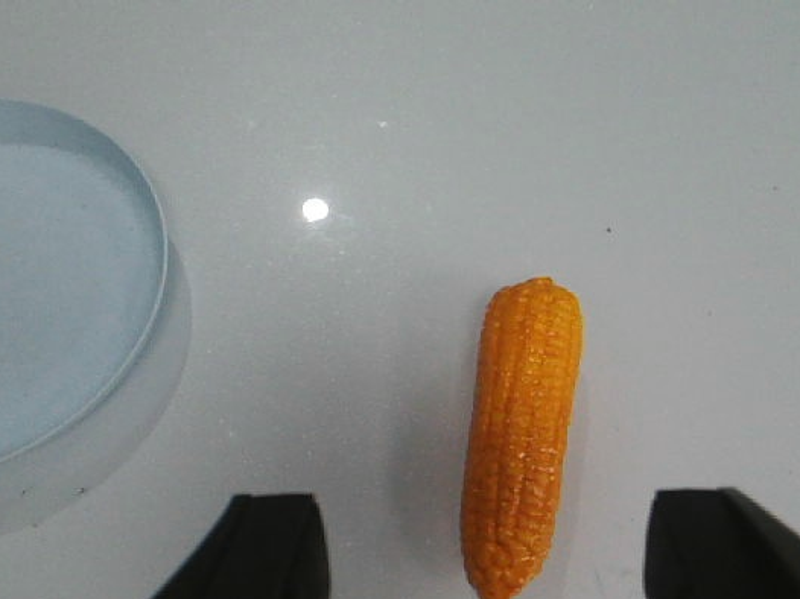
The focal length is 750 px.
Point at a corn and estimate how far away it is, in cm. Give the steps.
Location: (531, 326)
Edges: (470, 438), (564, 449)
Size in pixels = sqrt((564 - 470)**2 + (449 - 438)**2) = 95 px
True size ~ 3.8 cm
Depth = focal length * true size / size in pixels = 750 * 3.8 / 95 = 30.0 cm
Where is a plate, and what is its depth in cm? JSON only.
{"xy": [75, 227], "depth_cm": 35.9}
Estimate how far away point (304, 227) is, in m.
0.369
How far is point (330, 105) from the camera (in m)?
0.396
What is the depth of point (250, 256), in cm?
36.1
